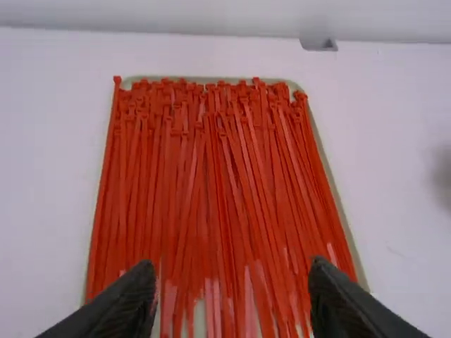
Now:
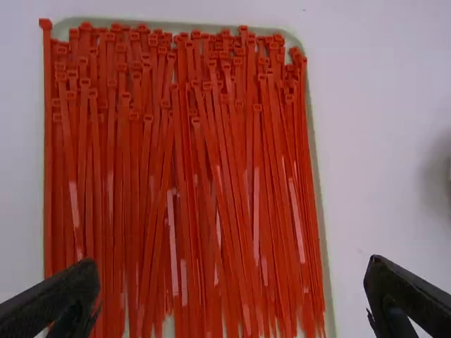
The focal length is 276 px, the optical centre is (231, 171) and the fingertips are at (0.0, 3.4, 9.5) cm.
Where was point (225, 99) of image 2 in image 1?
[245, 120]
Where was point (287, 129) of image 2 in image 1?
[299, 142]
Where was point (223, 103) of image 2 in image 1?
[244, 122]
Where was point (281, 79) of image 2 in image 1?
[288, 108]
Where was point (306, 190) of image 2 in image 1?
[322, 189]
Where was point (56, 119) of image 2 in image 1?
[116, 133]
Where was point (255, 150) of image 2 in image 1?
[273, 158]
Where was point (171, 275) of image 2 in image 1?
[204, 264]
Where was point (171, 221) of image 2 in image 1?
[204, 214]
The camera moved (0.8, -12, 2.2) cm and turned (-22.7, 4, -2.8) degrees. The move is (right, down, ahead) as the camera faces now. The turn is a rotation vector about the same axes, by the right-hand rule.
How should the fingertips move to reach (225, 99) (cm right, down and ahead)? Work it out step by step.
Same point in image 1: (245, 120)
Lens distortion: small
Corrected for the turn = (245, 120) rotated by (22.7, -4, 2.8) degrees = (232, -9)
Shift in y = -9 - 99 = -108 px
Pixels from centre = -9 - 171 = -180 px
Depth = (focal length * move down - pixels from centre * move ahead) / shift = (276 * (-12) - (-180) * 2.2) / (-108) = (-3312 - (-396)) / (-108) = -2916 / (-108) = 27.0 cm
Right of the camera = (x - centre x) * depth / focal length = (225 - 231) * 27.0 / 276 = -0.6 cm
Down from the camera = (y - centre y) * depth / focal length = (99 - 171) * 27.0 / 276 = -7.0 cm
From the fingertips = (right, down, depth) - fingertips = (-0.6, -7.0, 27.0) - (0.0, 3.4, 9.5) = (-0.6, -10.4, 17.5) cm
Between the fingers? no
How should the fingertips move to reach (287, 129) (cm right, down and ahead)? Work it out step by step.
Same point in image 1: (299, 142)
Lens distortion: small
Corrected for the turn = (299, 142) rotated by (22.7, -4, 2.8) degrees = (290, 25)
Shift in y = 25 - 129 = -104 px
Pixels from centre = 25 - 171 = -146 px
Depth = (focal length * move down - pixels from centre * move ahead) / shift = (276 * (-12) - (-146) * 2.2) / (-104) = (-3312 - (-321.2)) / (-104) = -2990.8 / (-104) = 28.8 cm
Right of the camera = (x - centre x) * depth / focal length = (287 - 231) * 28.8 / 276 = 5.8 cm
Down from the camera = (y - centre y) * depth / focal length = (129 - 171) * 28.8 / 276 = -4.4 cm
From the fingertips = (right, down, depth) - fingertips = (5.8, -4.4, 28.8) - (0.0, 3.4, 9.5) = (5.8, -7.8, 19.3) cm
Between the fingers? no
